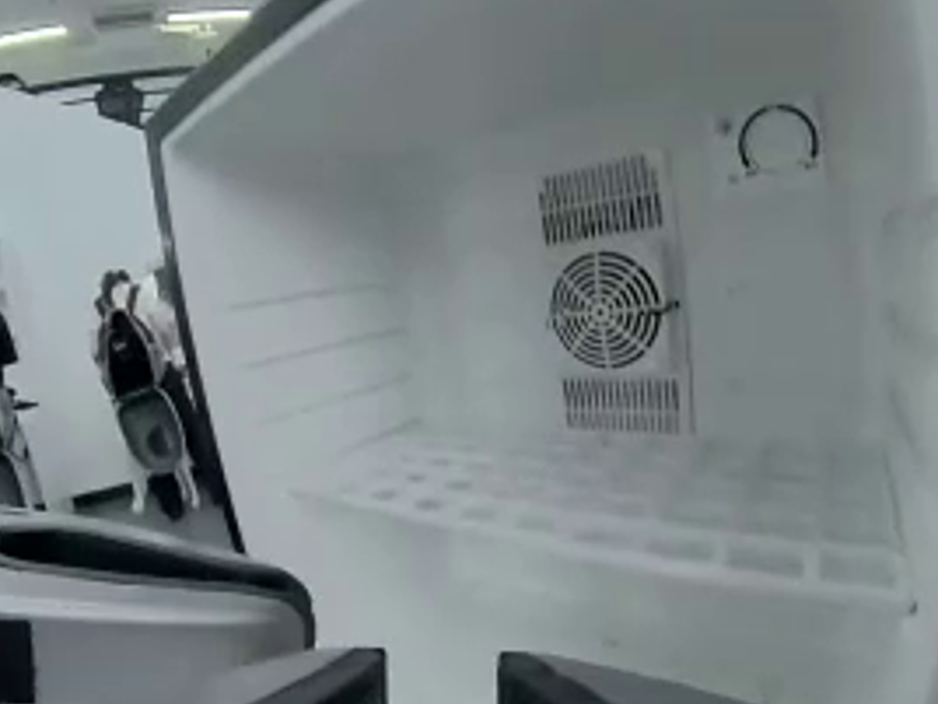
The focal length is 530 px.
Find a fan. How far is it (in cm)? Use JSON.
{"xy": [607, 313], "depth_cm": 34.0}
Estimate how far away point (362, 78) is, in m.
0.242
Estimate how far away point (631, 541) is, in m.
0.215
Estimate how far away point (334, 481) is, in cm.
35.4
